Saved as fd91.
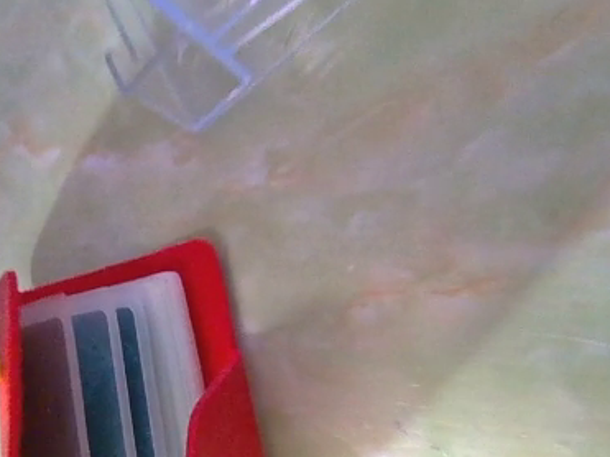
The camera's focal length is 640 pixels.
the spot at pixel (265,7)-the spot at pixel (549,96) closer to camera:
The spot at pixel (549,96)
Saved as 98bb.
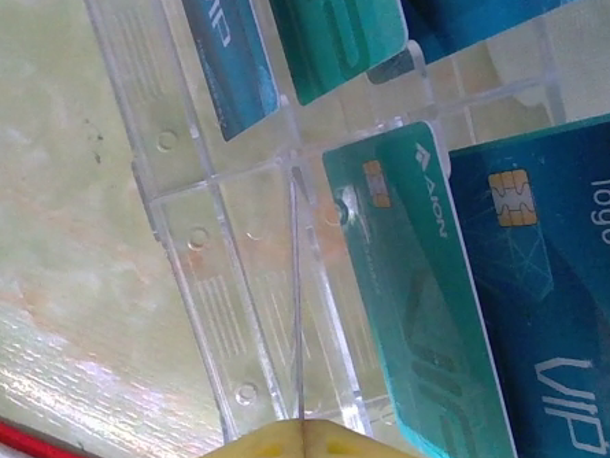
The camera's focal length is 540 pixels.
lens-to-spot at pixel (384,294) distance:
5 inches
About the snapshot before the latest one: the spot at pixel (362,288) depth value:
6 inches
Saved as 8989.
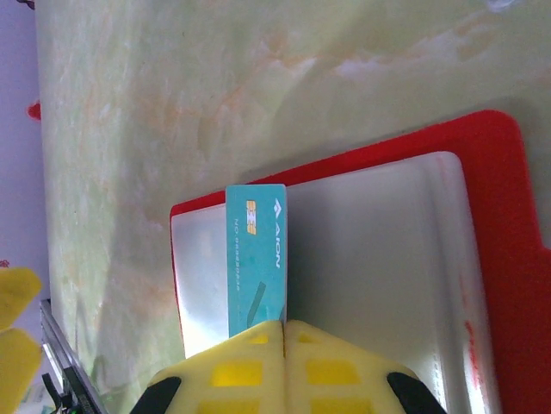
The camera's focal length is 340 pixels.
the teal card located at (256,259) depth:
4 inches
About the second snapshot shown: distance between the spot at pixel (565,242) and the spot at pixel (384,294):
2 inches
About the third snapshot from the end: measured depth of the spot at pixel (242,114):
6 inches
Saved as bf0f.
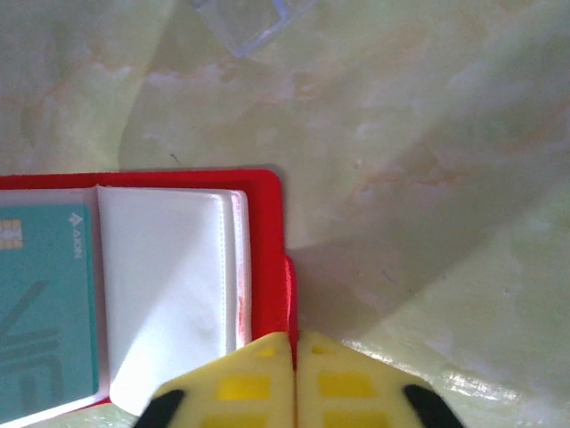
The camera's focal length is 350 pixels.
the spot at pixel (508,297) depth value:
4 inches
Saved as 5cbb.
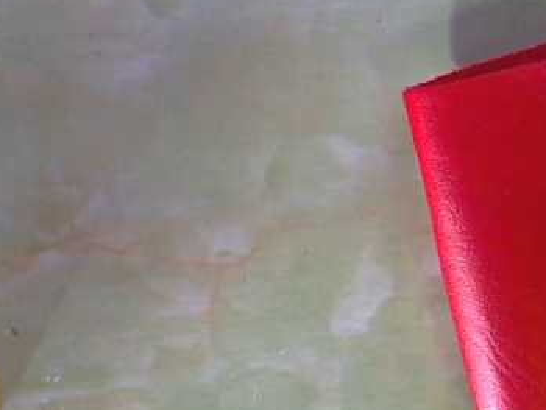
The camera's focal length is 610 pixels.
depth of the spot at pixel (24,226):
4 inches
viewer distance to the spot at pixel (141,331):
4 inches
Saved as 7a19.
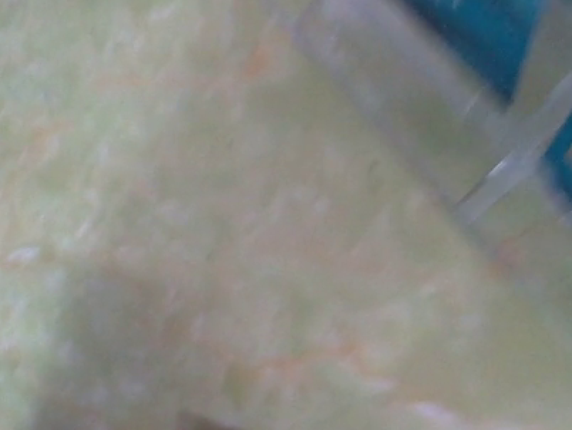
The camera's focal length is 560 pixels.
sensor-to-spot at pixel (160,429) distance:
10 inches
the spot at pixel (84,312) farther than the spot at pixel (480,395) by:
4 inches
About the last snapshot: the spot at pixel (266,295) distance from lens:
9 inches
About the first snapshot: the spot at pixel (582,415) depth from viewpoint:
5 inches
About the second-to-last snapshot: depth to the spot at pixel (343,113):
4 inches
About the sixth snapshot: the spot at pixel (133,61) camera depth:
10 inches
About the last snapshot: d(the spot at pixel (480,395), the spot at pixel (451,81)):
4 inches
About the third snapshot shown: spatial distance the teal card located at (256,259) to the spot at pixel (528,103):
3 inches
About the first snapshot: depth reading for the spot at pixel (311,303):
6 inches
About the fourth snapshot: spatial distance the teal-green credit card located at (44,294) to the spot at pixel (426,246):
5 inches
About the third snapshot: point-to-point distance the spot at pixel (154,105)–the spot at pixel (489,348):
8 inches
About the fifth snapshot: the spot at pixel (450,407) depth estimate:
4 inches
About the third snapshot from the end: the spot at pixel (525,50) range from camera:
4 inches
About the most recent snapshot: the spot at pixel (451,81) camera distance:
7 inches
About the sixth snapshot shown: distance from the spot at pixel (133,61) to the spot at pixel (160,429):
7 inches
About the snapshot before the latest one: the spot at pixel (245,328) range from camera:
4 inches
